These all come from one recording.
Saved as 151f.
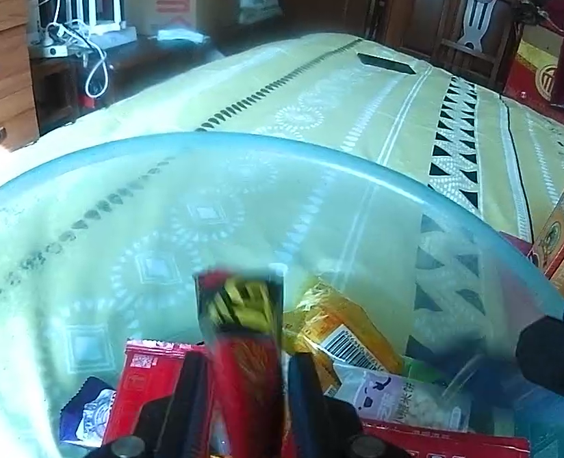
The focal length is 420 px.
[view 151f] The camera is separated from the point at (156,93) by 61 centimeters.
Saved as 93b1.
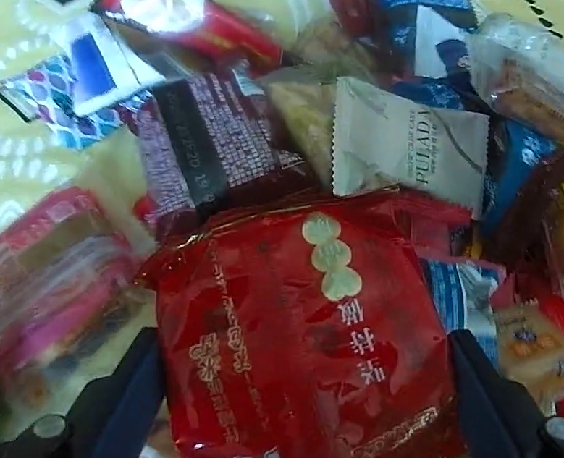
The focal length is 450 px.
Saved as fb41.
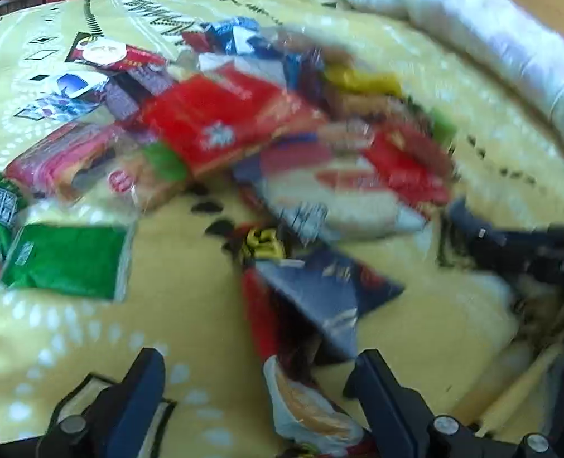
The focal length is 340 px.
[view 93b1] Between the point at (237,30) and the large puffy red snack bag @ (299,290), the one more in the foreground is the large puffy red snack bag @ (299,290).
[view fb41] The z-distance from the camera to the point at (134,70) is 24 centimeters.
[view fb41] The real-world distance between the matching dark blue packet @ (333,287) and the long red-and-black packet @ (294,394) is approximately 5 centimeters.
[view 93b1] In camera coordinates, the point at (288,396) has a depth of 10 centimeters.
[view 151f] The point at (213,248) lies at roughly 35 centimeters from the camera.
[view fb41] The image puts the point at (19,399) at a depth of 9 centimeters.
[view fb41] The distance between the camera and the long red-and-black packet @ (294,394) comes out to 10 centimeters.
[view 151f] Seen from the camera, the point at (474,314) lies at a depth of 26 centimeters.
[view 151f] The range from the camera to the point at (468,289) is 27 centimeters.
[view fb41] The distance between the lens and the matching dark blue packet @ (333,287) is 13 centimeters.
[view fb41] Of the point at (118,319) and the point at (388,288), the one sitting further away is the point at (388,288).
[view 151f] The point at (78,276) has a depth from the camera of 29 centimeters.
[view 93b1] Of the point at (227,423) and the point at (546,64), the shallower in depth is the point at (227,423).
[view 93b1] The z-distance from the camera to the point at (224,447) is 10 centimeters.
